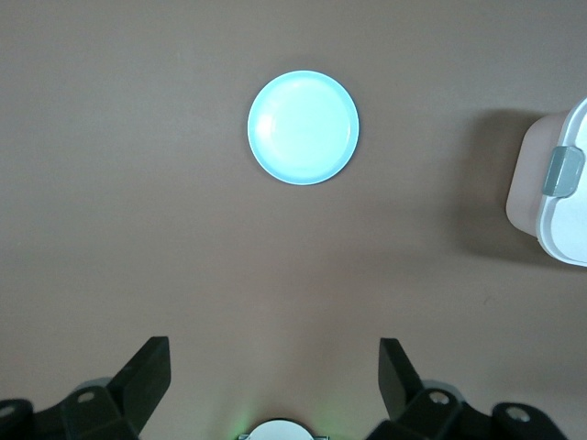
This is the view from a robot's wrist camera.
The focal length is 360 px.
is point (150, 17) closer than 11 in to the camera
No
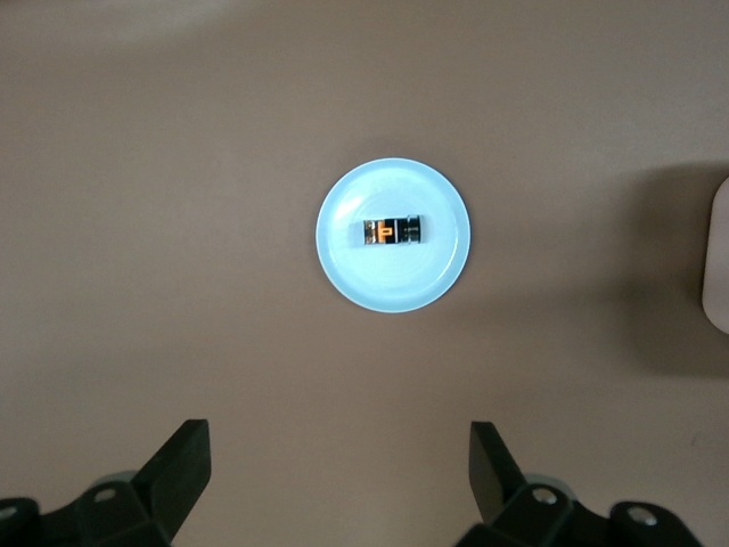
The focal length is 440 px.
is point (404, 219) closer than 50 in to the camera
Yes
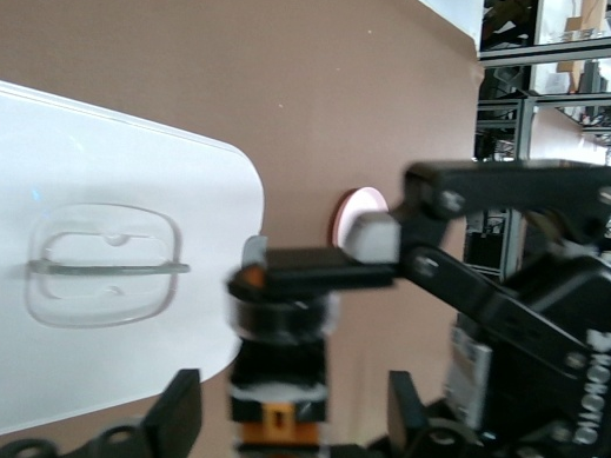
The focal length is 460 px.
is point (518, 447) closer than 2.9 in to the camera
No
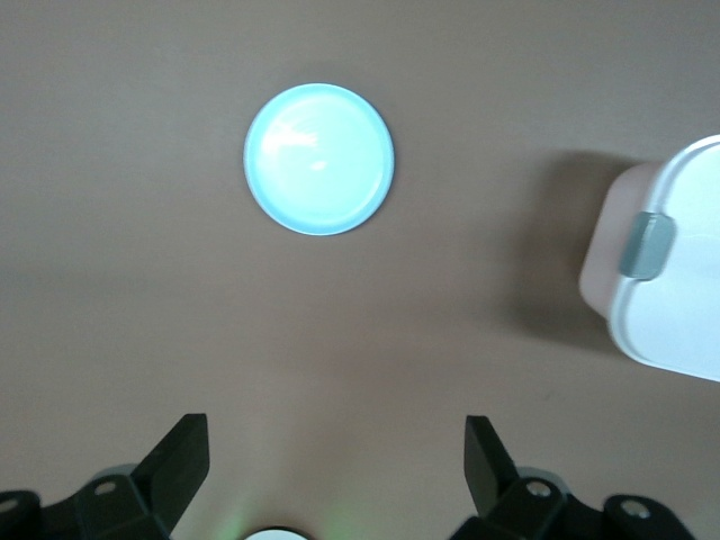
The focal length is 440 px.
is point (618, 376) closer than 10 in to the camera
No
